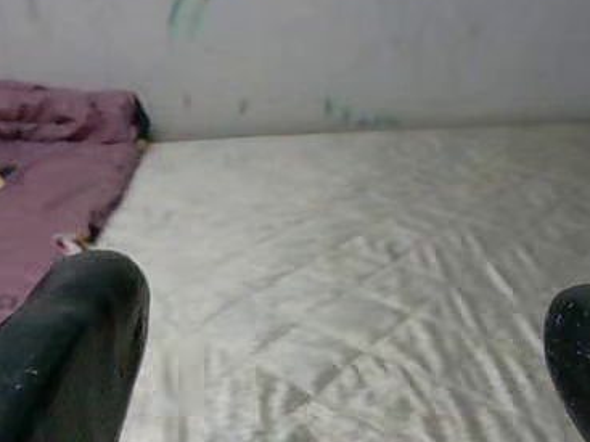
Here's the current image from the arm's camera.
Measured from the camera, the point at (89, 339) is 7.7 cm away.
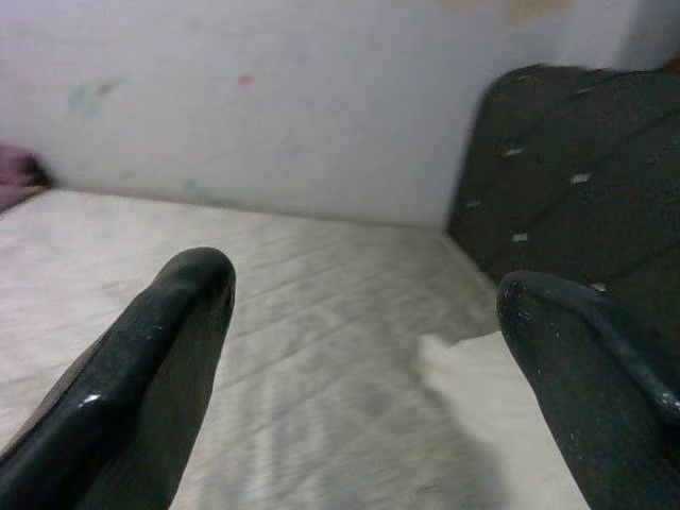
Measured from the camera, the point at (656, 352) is 6.3 cm away.
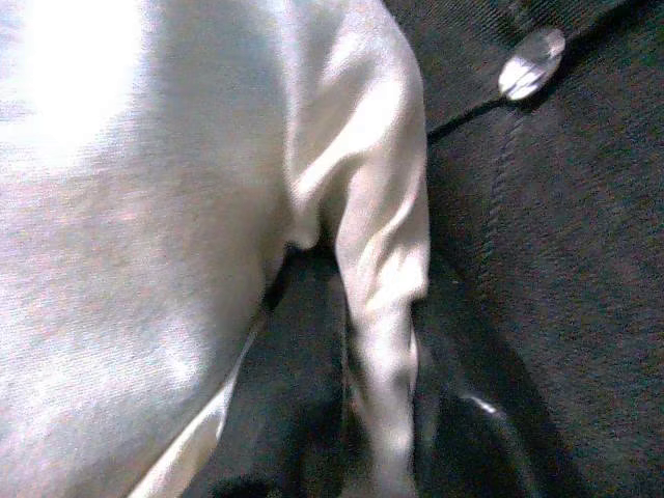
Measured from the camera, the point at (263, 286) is 7.5 cm away.
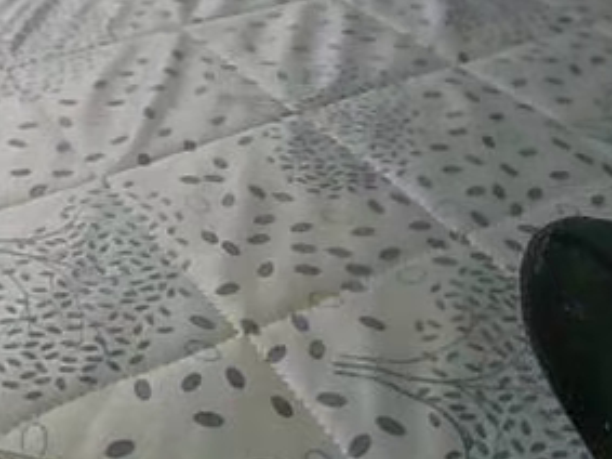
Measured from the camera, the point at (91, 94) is 39.8 cm away.
